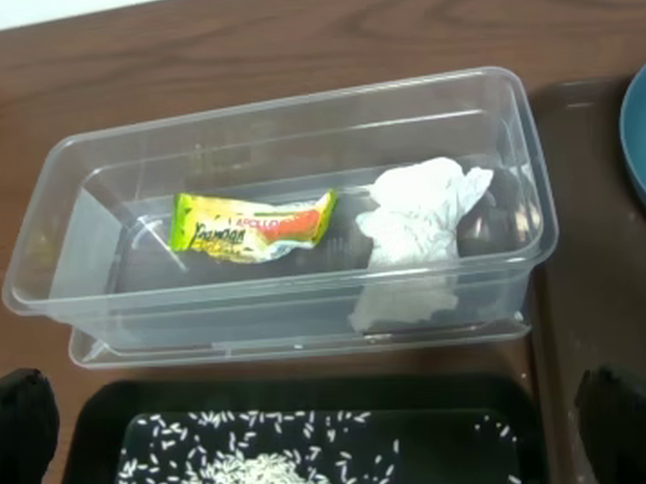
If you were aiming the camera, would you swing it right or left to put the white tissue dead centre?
right
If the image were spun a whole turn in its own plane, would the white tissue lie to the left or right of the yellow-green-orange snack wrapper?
right
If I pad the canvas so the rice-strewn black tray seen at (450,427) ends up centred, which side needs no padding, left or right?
left
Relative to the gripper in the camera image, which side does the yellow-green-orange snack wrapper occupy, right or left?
left
